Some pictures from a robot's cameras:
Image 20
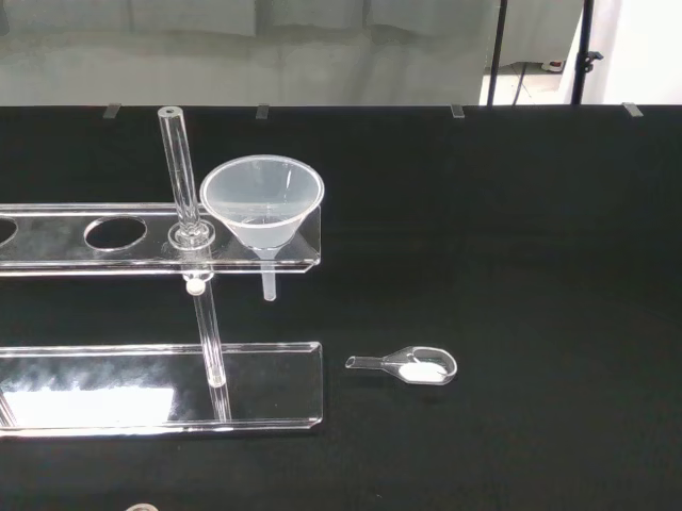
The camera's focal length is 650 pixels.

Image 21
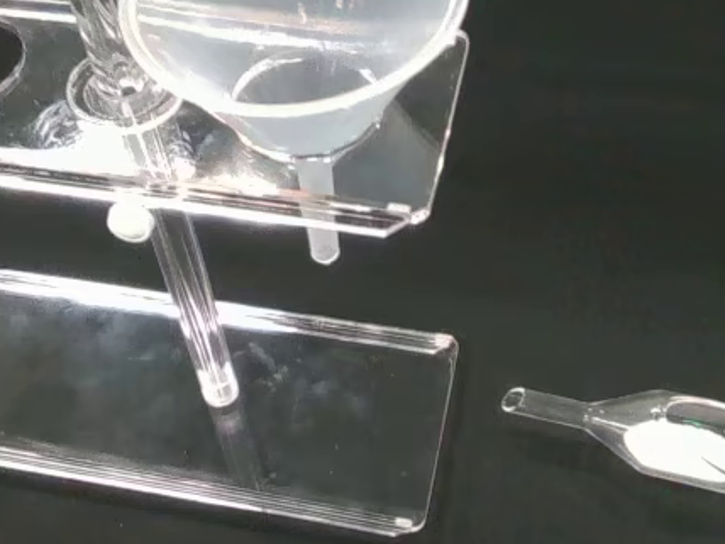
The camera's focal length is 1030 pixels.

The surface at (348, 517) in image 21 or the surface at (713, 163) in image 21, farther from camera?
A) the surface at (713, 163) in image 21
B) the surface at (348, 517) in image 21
A

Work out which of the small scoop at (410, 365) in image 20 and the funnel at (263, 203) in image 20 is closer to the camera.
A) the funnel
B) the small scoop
A

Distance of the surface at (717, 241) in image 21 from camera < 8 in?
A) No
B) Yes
A

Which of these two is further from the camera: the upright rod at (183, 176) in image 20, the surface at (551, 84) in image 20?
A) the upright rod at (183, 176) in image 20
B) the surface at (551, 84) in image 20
B

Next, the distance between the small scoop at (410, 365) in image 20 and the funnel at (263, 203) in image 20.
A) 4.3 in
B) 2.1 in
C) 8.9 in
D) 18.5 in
C

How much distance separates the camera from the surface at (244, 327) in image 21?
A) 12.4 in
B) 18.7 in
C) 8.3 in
B

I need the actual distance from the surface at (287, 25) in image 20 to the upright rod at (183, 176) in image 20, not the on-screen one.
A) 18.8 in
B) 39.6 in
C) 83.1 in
B

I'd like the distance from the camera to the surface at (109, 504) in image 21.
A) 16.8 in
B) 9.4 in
A

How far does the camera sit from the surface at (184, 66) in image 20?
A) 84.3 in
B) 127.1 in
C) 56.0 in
C

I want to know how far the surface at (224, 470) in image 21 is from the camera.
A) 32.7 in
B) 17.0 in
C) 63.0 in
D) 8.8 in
B

